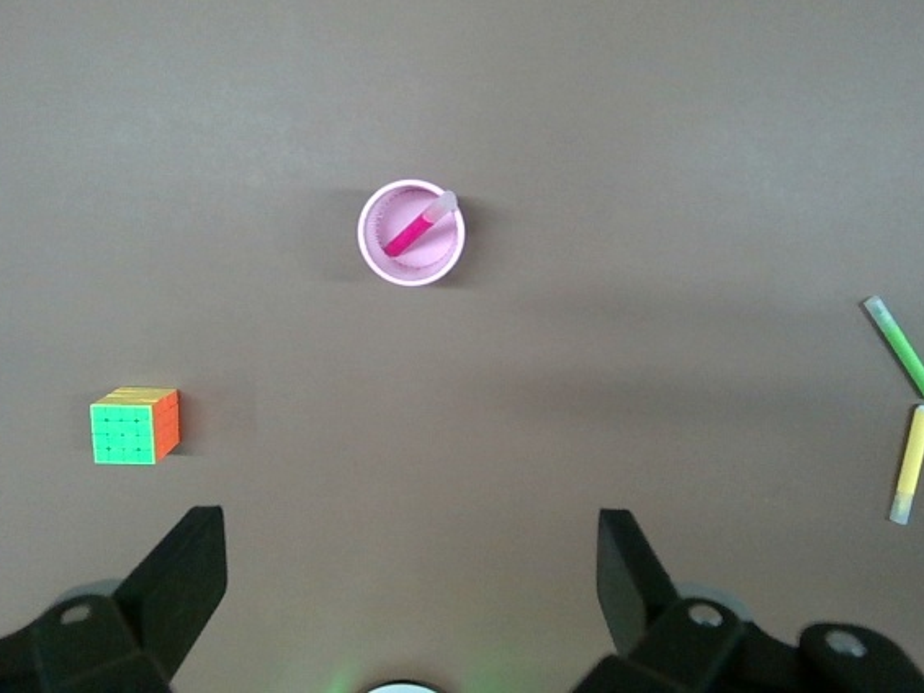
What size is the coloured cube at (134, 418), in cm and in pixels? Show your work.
Real size ≈ 7.5 cm
Opposite edges: (134, 388), (134, 463)
Size in the image = 463 - 388 = 75 px
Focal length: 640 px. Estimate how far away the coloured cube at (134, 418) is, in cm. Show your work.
Distance from the camera = focal length * real size / size in the image = 640 * 7.5 / 75 = 64.0 cm
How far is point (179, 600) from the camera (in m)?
0.13
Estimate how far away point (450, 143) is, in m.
0.62
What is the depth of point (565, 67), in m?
0.61
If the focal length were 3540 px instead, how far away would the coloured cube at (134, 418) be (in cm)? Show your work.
Distance from the camera = focal length * real size / size in the image = 3540 * 7.5 / 75 = 354.0 cm
